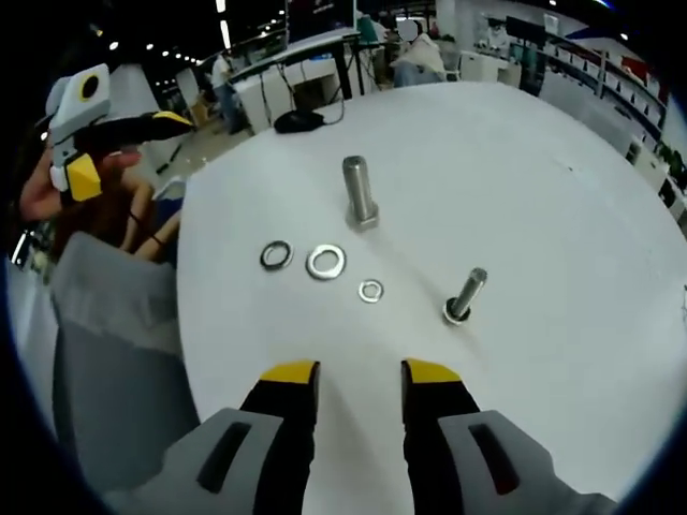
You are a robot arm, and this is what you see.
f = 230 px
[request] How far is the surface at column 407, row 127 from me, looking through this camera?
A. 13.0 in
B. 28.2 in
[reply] A.
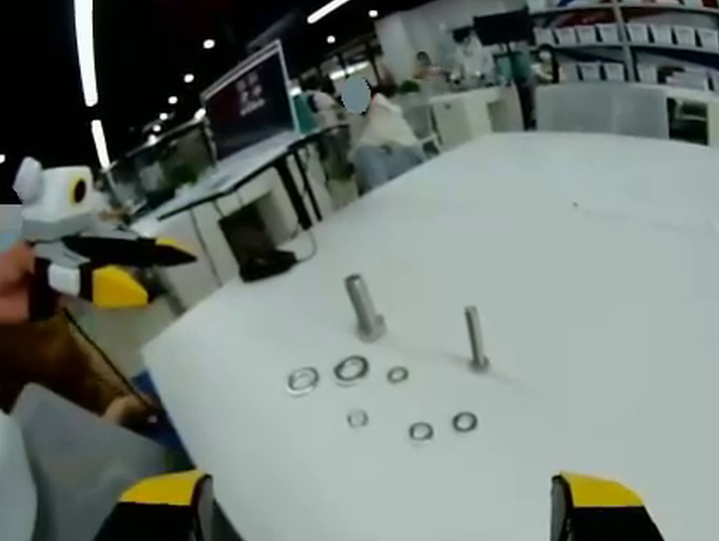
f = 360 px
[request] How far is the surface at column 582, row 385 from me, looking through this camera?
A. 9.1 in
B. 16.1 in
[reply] A.
